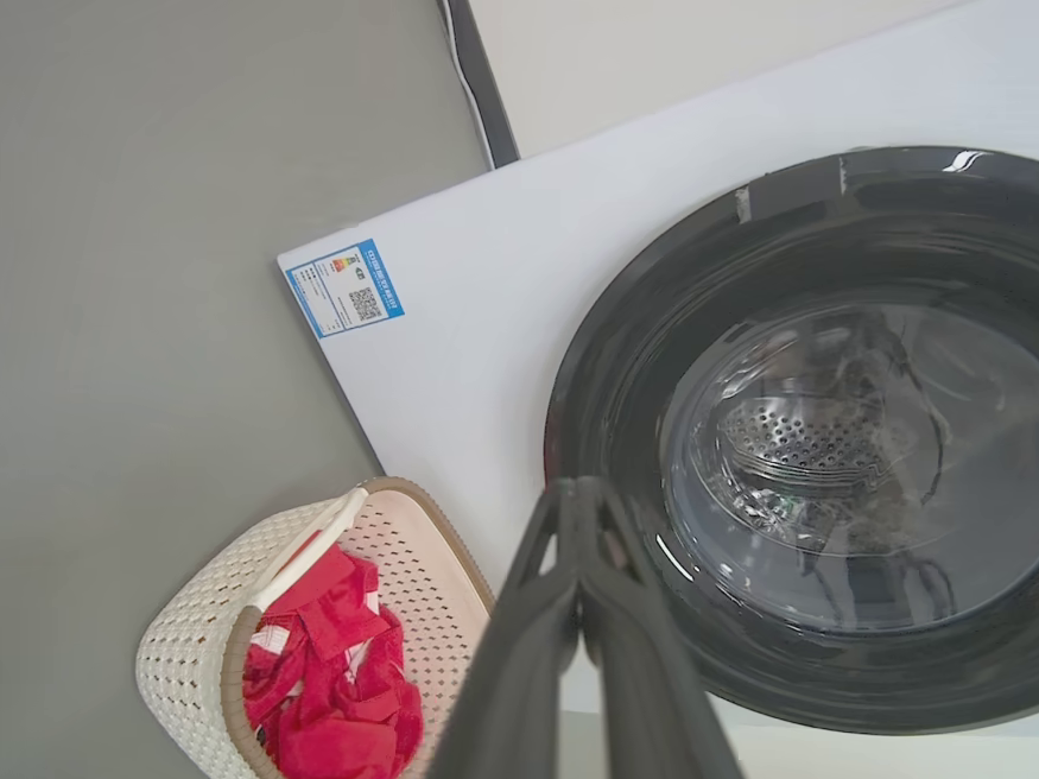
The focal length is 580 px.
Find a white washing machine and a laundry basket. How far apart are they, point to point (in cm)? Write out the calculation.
White washing machine: at (905, 304), depth ≈ 42.2 cm
Laundry basket: at (399, 536), depth ≈ 58.5 cm
Gap in the image plane ≈ 46.5 cm
Depth gap = 58.5 - 42.2 = 16.3 cm
Straight-line distance = sqrt(gap in the image plane^2 + depth gap^2) = sqrt(46.5^2 + 16.3^2) = 49.3 cm
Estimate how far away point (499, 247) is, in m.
0.500
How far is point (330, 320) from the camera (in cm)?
58.4
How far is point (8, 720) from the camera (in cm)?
37.2
